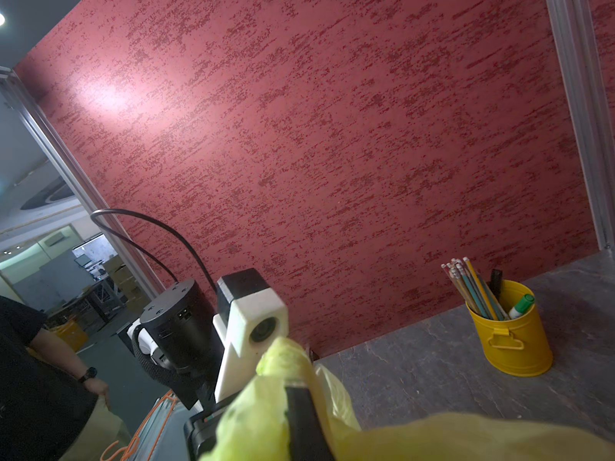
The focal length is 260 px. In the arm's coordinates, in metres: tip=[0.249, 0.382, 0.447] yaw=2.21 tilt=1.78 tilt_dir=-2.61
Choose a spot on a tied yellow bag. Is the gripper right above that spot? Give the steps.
Tied yellow bag: pixel (253, 436)
Where the gripper would land: below the picture
Gap right in the picture: about 0.000 m
Gap up in the picture: about -0.031 m, ignoring height (the point only appears above the landing spot because of the viewpoint)
Picture right, in the arm's axes = (cos(yaw), sin(yaw)) = (cos(2.21), sin(2.21)) = (-0.597, 0.803)
Picture up, in the arm's axes = (-sin(yaw), cos(yaw)) = (-0.803, -0.597)
Move = gap right * picture right + gap up * picture up = 0.000 * (-0.597, 0.803) + (-0.031) * (-0.803, -0.597) = (0.025, 0.019) m
Goal = tip + move = (0.249, 0.382) + (0.025, 0.019) = (0.274, 0.401) m
Length of the move = sqrt(0.025^2 + 0.019^2) = 0.031 m
Lined up (within 0.02 m)? 0.031 >= 0.02, so no
